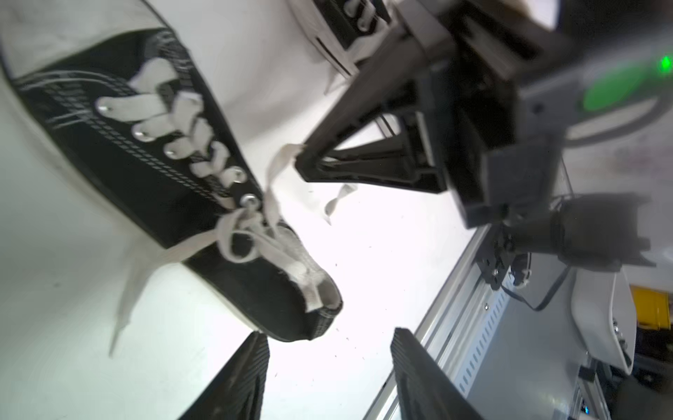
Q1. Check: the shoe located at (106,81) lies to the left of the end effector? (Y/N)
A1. Y

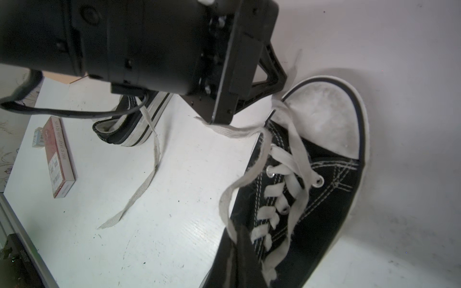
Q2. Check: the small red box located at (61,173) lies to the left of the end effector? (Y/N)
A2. Y

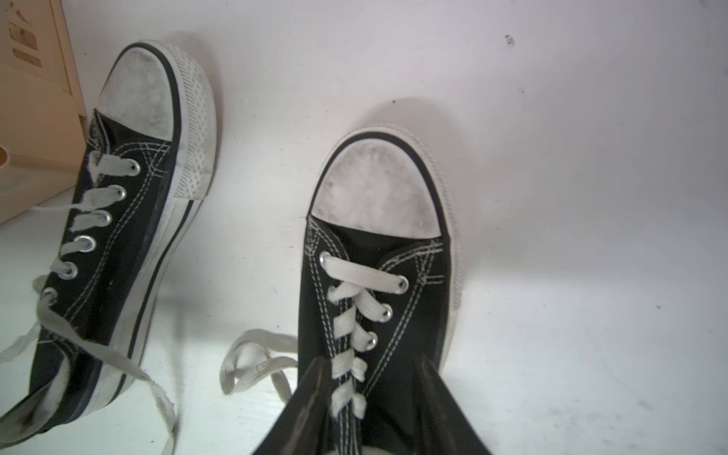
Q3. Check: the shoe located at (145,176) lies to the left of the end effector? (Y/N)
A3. Y

